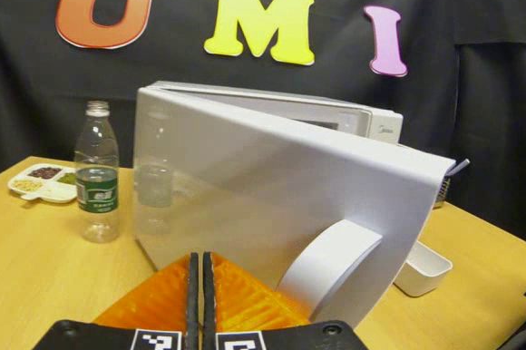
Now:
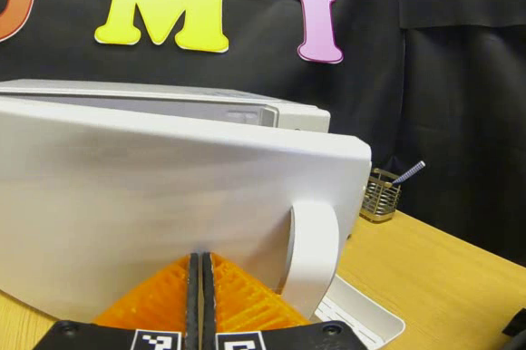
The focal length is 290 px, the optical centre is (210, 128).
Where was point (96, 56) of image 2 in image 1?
[204, 64]
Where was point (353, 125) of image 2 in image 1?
[416, 131]
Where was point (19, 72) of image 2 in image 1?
[140, 74]
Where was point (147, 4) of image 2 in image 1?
[246, 21]
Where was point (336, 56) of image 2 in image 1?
[401, 70]
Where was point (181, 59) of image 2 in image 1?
[276, 69]
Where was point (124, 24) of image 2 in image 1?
[229, 38]
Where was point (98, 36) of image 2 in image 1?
[207, 47]
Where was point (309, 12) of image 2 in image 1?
[379, 30]
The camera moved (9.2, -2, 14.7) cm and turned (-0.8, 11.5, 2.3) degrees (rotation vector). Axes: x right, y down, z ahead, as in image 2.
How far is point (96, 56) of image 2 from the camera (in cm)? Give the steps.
In image 1: (204, 64)
Lens distortion: too large to triangulate
Estimated depth ~ 63.3 cm
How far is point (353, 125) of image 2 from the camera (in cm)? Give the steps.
In image 1: (416, 131)
Lens distortion: too large to triangulate
Estimated depth ~ 83.9 cm
